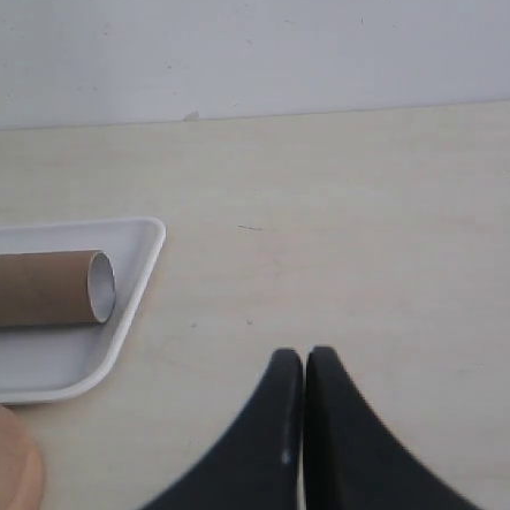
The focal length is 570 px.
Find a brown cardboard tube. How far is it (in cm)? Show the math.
Position in the image: (52, 287)
Opposite edges: (25, 253), (29, 324)
Size in the image = √((29 - 25)² + (324 - 253)²) = 71 px
Actual size ≈ 4.9 cm
Distance from the camera = focal length × actual size / size in the image = 570 × 4.9 / 71 = 39.3 cm
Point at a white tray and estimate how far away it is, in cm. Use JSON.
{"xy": [16, 365], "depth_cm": 37.9}
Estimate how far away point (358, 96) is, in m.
0.655
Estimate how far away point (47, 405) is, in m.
0.349
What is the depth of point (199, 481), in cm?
7.0
